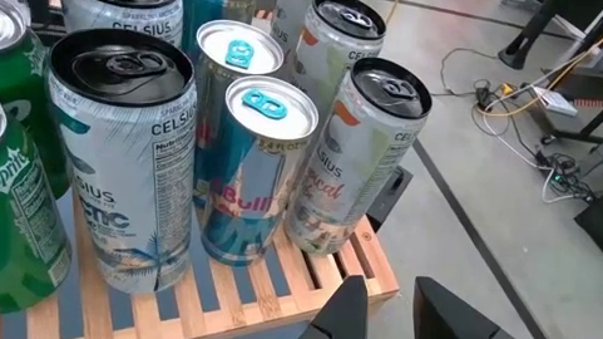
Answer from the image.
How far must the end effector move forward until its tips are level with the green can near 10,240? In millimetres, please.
75 millimetres.

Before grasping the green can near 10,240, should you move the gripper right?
No.

